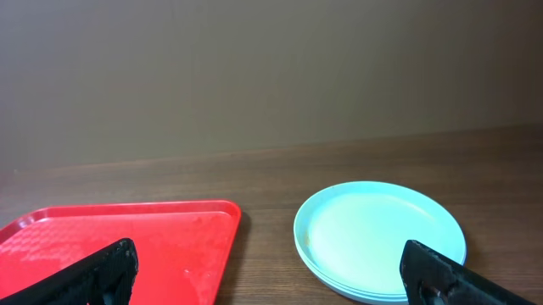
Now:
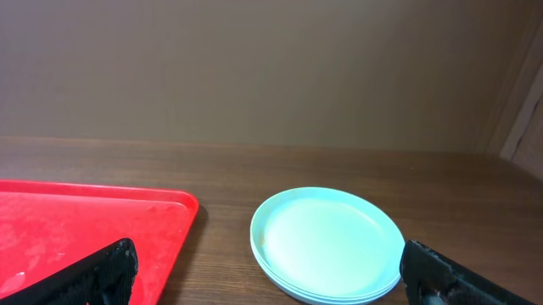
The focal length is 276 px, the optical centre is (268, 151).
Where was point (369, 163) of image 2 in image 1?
[411, 149]
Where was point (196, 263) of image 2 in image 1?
[245, 268]
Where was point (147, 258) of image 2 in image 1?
[198, 267]
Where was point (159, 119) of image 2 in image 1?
[195, 133]
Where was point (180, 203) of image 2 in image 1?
[223, 212]
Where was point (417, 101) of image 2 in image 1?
[456, 77]
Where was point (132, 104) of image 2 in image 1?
[169, 123]
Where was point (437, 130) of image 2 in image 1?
[485, 105]
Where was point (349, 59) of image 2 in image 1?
[375, 45]
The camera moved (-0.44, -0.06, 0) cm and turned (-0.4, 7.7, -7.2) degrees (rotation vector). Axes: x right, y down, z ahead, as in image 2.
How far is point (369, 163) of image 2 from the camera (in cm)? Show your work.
Match in image 1: (411, 149)
Lens distortion: small
Without the rotation = (411, 149) rotated by (0.4, -7.7, 7.2) degrees = (366, 162)
Disparity in x = 366 - 369 = -3 px, too small to triangulate
Depth ~ 58.5 cm
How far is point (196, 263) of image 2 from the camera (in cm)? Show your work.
Match in image 1: (245, 268)
Lens distortion: small
Without the rotation = (245, 268) rotated by (0.4, -7.7, 7.2) degrees = (192, 262)
Disparity in x = 192 - 196 = -4 px, too small to triangulate
Depth ~ 32.2 cm
